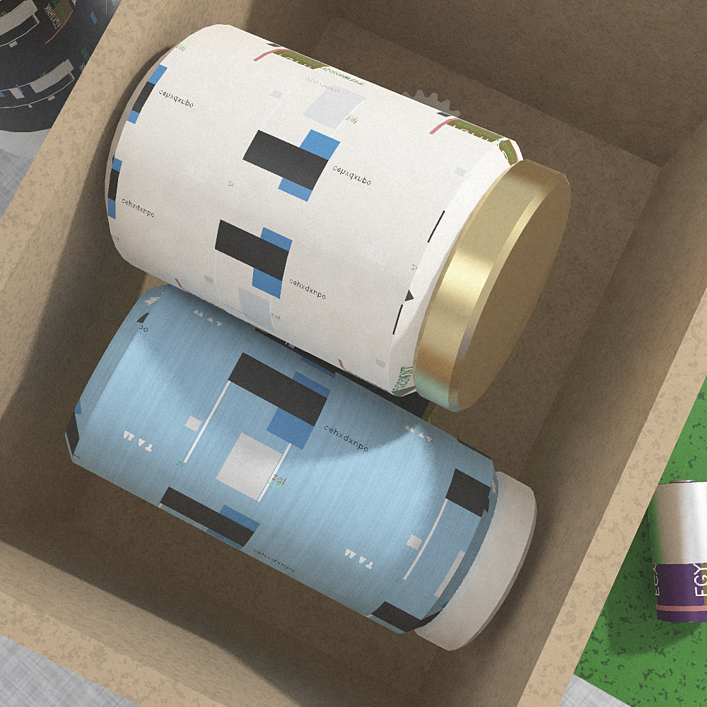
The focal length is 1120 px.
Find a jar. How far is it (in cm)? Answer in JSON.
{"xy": [334, 213], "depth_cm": 31.2}
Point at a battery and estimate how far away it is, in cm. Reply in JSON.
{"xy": [679, 550], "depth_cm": 49.5}
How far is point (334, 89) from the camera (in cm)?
33.1
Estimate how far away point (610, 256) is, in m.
0.543
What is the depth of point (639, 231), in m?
0.520
